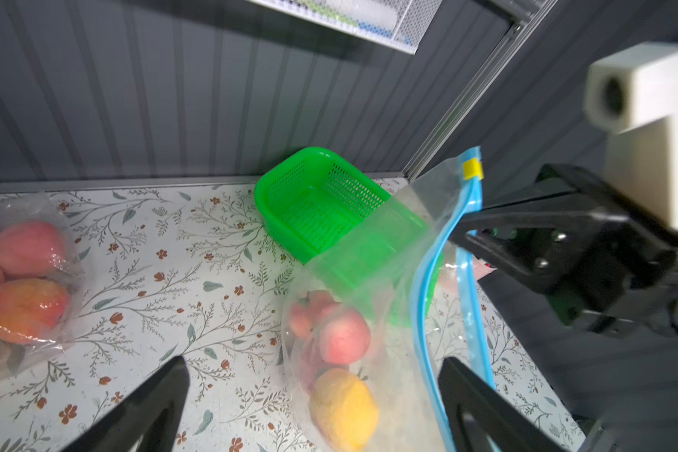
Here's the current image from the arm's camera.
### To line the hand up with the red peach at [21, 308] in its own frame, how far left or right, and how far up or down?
The gripper should go 33.2 centimetres left and 11.8 centimetres down.

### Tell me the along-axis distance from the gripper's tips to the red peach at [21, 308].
The red peach at [21, 308] is 15.3 centimetres ahead.

